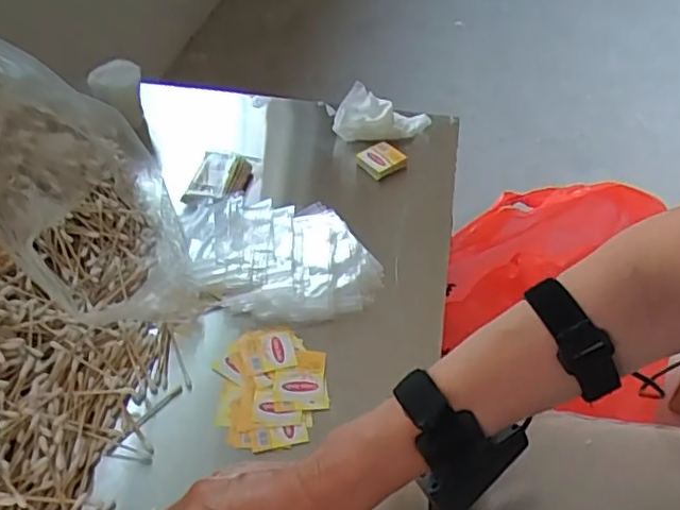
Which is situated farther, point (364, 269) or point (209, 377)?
point (364, 269)

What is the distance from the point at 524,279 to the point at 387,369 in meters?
0.395

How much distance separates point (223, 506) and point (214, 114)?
0.584 meters

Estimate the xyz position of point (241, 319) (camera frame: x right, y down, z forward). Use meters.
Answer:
(-0.087, 0.057, 0.557)

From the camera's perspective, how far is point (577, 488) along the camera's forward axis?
43.2cm

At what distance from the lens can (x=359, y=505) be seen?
0.341 metres

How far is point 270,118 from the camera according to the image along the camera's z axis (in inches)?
30.95

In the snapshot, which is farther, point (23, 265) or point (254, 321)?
point (254, 321)

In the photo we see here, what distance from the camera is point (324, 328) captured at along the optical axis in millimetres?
546

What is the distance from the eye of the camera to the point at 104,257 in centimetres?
58.9

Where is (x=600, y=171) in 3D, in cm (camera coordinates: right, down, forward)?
(68.6, -21.9, 163.4)

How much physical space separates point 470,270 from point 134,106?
50.1 cm

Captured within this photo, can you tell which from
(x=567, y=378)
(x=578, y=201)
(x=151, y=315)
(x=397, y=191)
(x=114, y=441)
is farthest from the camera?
(x=578, y=201)

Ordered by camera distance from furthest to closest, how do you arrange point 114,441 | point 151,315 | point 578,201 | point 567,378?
point 578,201, point 151,315, point 114,441, point 567,378

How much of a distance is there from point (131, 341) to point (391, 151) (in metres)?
0.346

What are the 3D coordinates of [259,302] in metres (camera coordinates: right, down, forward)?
(-0.070, 0.041, 0.547)

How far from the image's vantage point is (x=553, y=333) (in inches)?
12.97

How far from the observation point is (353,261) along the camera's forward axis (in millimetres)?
579

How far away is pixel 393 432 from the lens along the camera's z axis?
13.48 inches

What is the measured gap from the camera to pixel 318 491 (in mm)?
344

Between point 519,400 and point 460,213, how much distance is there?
1.264 meters

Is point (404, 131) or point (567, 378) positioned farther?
point (404, 131)

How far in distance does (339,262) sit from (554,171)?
1.189 metres
